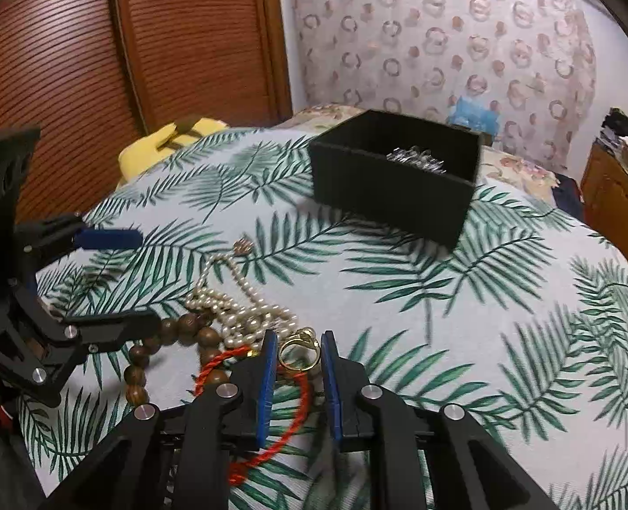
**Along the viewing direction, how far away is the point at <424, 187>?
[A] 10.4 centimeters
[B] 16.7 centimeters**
[B] 16.7 centimeters

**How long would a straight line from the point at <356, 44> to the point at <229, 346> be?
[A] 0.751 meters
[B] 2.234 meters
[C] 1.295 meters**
[B] 2.234 meters

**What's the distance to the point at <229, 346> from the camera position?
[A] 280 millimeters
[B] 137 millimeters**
[B] 137 millimeters

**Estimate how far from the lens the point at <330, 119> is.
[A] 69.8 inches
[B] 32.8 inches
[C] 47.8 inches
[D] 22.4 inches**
[C] 47.8 inches

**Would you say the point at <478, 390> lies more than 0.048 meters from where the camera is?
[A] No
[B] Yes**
[B] Yes

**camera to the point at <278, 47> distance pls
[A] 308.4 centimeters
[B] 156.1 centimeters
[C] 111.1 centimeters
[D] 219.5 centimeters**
[C] 111.1 centimeters

